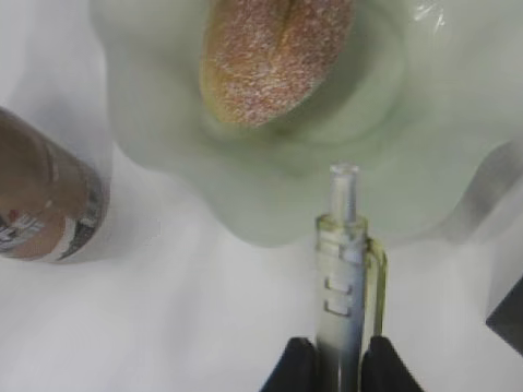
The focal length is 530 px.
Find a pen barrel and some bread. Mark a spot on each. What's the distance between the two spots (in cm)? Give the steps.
Pen barrel: pixel (342, 242), depth ≈ 10.7 cm
Bread: pixel (269, 49), depth ≈ 23.9 cm
Offset in the image plane ≈ 9.1 cm
Depth offset = 23.9 − 10.7 = 13.2 cm
Total distance = √(offset in the image plane² + depth offset²) = √(9.1² + 13.2²) = 16.0 cm
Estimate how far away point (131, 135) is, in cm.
23.8
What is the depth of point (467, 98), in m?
0.28
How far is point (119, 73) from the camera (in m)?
0.24
